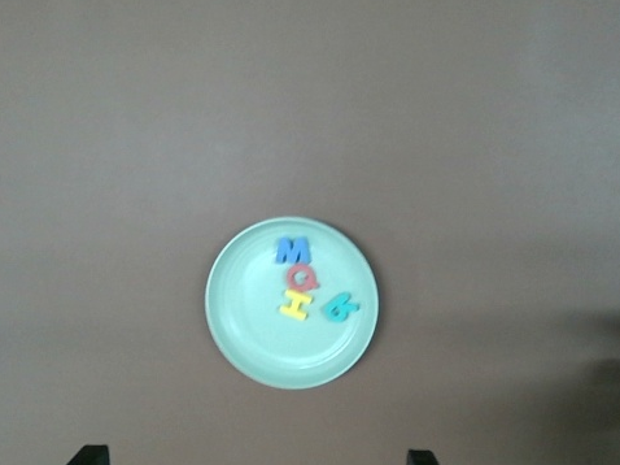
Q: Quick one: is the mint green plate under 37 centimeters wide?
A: yes
